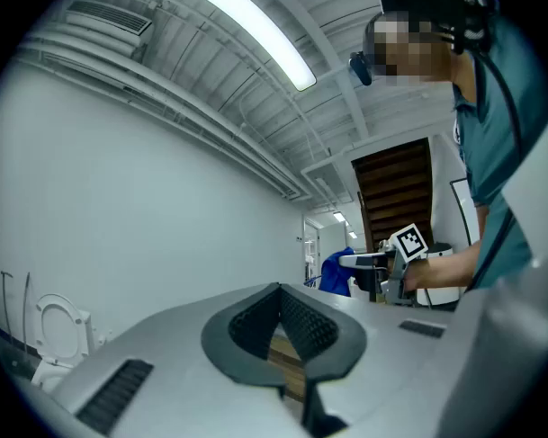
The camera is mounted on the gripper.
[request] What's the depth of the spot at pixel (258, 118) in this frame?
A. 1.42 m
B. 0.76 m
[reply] A
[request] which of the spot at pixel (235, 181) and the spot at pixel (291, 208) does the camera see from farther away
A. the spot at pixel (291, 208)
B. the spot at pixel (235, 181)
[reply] A
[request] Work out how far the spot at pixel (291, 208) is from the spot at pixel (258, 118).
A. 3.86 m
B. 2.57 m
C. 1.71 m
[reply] C
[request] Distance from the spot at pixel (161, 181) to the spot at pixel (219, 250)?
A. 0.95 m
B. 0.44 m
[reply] A
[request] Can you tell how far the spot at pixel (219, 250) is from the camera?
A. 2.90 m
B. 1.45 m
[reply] B
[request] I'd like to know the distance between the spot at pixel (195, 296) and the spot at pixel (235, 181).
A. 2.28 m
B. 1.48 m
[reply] B
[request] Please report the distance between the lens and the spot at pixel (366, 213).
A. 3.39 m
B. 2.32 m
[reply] B
